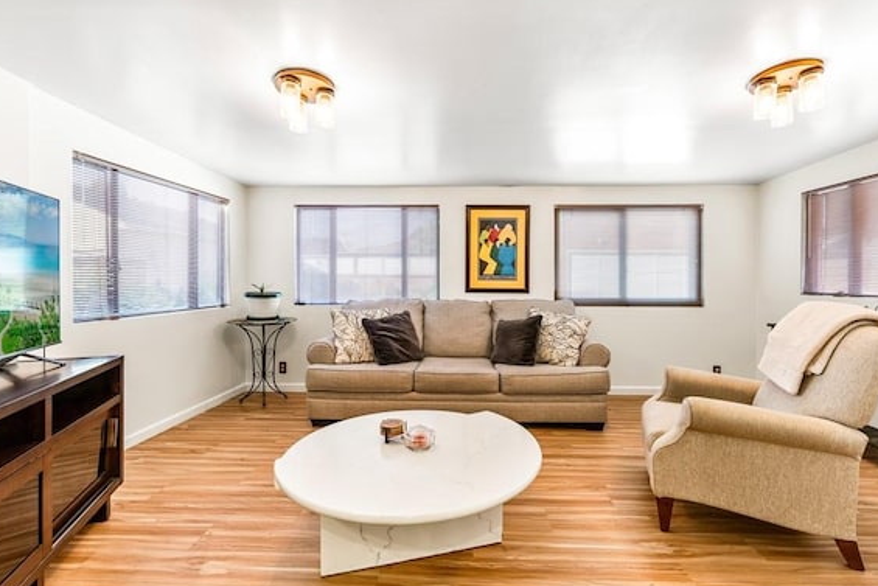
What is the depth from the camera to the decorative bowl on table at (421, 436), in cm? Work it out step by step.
Edge pixels: (403, 438), (434, 438)
Physical size across the line of sight ≈ 14.1 cm
Size in the image = 434 − 403 = 31 px
Focal length ≈ 430 px
Depth = focal length × physical size ÷ size in the image = 430 × 14.1 ÷ 31 = 195.6 cm
